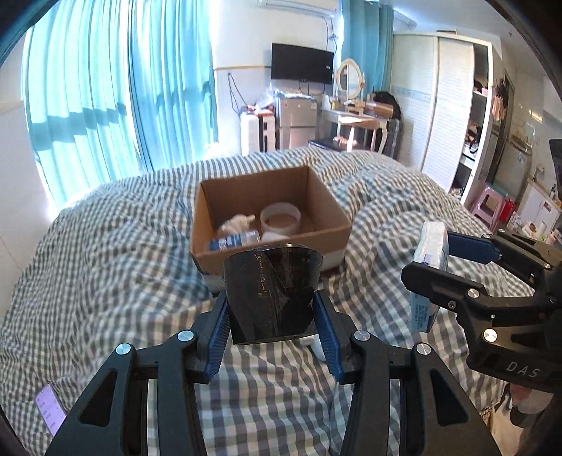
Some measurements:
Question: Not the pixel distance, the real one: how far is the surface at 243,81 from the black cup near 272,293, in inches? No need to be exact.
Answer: 94 inches.

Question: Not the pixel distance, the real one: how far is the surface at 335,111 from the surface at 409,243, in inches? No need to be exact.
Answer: 87 inches.

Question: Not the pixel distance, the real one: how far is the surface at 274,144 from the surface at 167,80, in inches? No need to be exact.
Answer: 54 inches.

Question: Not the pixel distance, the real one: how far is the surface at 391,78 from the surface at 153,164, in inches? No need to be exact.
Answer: 128 inches.

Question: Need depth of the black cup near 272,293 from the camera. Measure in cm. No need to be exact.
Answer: 10 centimetres.

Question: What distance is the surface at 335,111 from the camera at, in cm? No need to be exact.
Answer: 196 centimetres.

